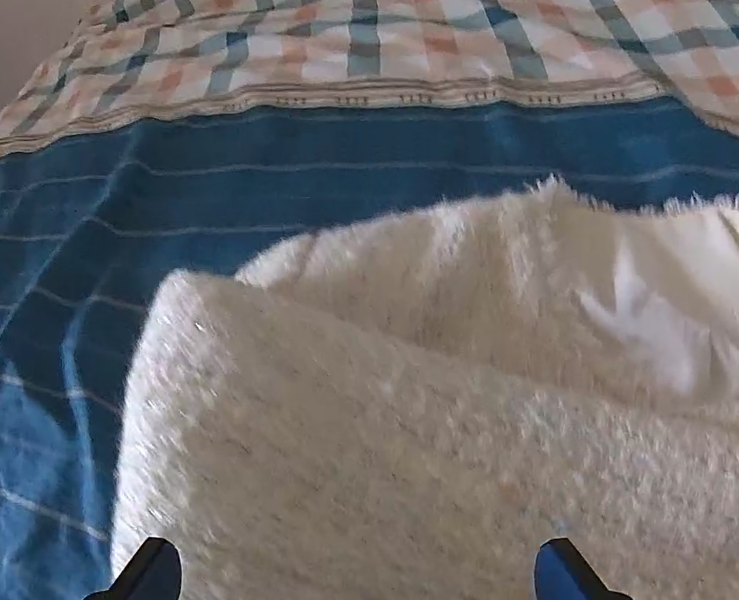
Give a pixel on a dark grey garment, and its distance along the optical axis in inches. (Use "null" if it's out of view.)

null

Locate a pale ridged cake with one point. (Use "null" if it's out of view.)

null

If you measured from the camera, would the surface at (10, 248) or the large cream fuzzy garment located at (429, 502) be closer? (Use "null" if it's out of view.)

the large cream fuzzy garment located at (429, 502)

